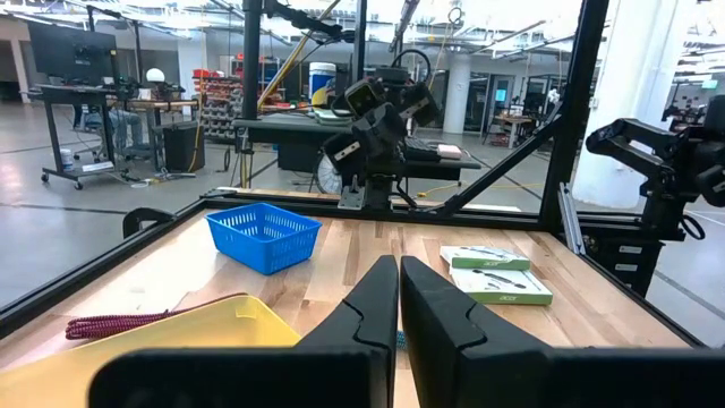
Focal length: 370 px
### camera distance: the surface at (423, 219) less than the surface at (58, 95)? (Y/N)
Y

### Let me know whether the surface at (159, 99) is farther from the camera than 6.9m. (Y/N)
N

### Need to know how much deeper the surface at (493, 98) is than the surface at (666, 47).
around 1.08m

